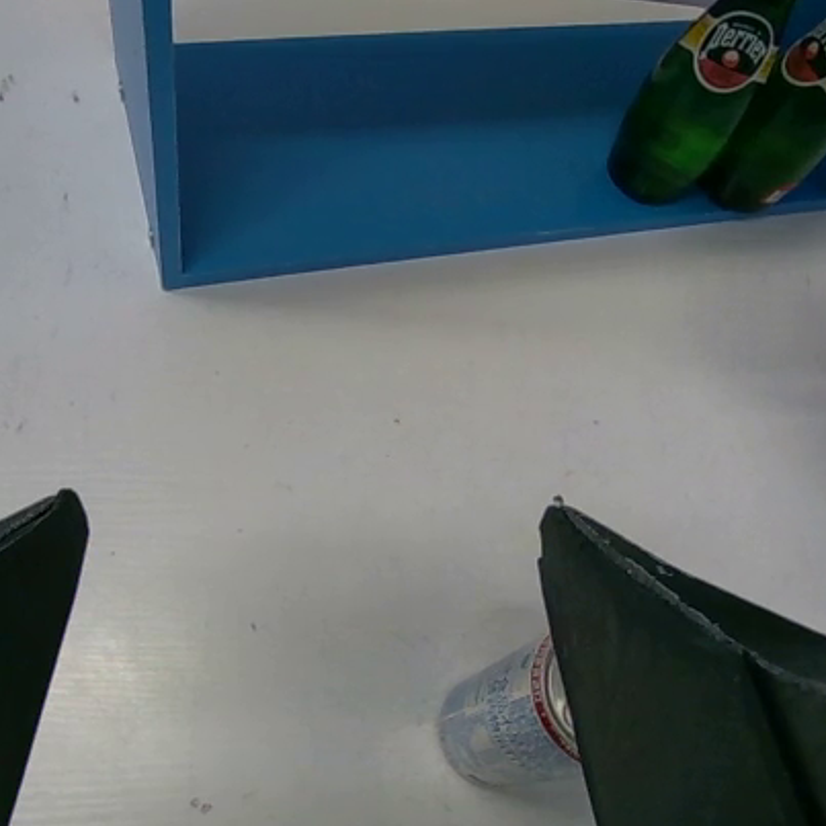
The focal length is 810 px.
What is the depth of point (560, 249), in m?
0.54
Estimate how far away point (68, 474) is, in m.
0.42
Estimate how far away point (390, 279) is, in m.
0.51
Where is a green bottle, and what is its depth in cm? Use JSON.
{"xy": [693, 101], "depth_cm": 48.6}
